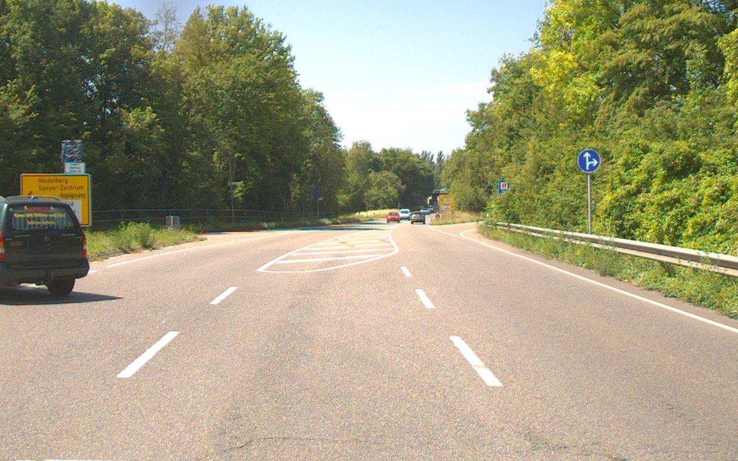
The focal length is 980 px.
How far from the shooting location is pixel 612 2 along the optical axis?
38.4 meters

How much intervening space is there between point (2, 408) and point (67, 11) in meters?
44.1

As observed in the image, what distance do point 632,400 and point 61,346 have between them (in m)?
5.63

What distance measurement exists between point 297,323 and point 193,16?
63.4 metres

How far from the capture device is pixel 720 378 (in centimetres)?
870

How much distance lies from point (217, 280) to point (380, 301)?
4588 mm

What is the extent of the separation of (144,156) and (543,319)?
49998 millimetres

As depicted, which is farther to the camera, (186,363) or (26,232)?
(26,232)

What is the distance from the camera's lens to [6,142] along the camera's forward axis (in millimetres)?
42770

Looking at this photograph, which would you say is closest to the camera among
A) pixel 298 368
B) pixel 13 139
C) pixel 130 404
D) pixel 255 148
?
pixel 130 404

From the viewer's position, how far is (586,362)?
940 cm

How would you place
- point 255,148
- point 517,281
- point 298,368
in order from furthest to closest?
point 255,148, point 517,281, point 298,368

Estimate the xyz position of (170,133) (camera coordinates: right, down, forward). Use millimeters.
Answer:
(-11974, -5529, 58217)

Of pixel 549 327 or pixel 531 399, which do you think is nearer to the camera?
pixel 531 399

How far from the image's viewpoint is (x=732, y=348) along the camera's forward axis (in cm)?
1042

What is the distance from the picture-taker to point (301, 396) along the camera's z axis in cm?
760

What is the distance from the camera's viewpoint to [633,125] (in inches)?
1192

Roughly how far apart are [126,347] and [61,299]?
5.16 meters

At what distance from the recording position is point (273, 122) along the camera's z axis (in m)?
73.8

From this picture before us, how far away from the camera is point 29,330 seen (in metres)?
10.9

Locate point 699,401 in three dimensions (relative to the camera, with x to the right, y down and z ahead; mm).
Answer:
(2549, 1255, 7626)

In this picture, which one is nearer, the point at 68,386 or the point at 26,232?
the point at 68,386

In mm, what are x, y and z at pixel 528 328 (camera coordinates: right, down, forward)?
(1920, 1120, 11814)
